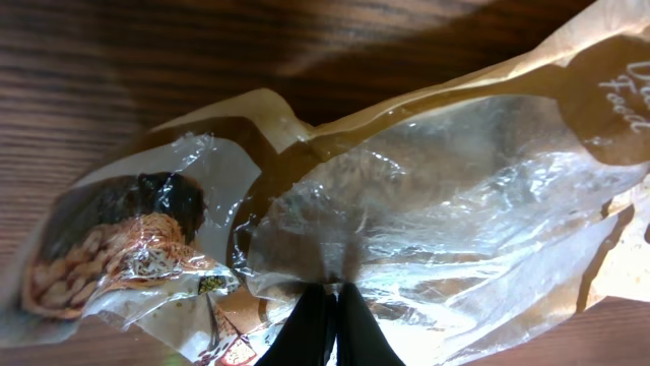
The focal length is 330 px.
> Along the viewing direction, how far away is the point at 481,304 in inches?
4 inches.
> How far is the point at 332,148 from where the picture was taken in inches?
3 inches.
> how far is it the point at 332,148 to the point at 416,85
Report lengths in inches.
1 inch.
> Can you tell how far the point at 445,192 is from the camera in inches?
3 inches.
> From where this photo was taken, how far away is the point at 416,85 in inches?
3 inches.
> Quick sanity check: the point at 254,206 more than 2 inches out from the camera?
Yes.
